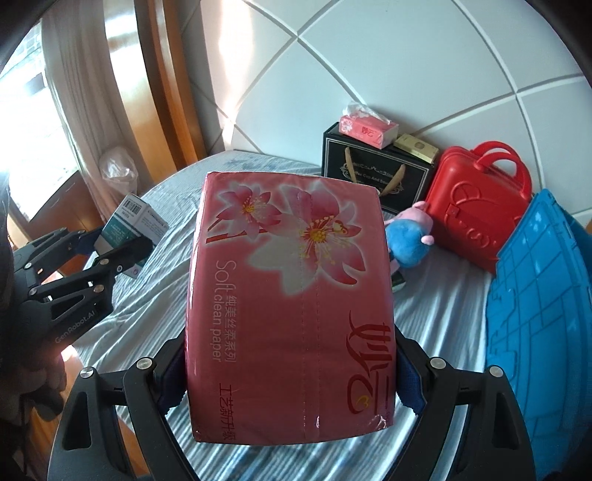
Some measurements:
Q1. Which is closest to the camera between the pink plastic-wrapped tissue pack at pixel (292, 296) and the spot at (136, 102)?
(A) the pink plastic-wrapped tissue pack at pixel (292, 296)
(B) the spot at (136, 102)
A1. A

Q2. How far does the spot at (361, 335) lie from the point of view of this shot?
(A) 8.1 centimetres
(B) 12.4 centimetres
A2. A

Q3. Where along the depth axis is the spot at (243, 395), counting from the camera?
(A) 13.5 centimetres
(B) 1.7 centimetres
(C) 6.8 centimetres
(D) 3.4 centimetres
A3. C

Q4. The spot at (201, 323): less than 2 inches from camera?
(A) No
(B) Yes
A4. A

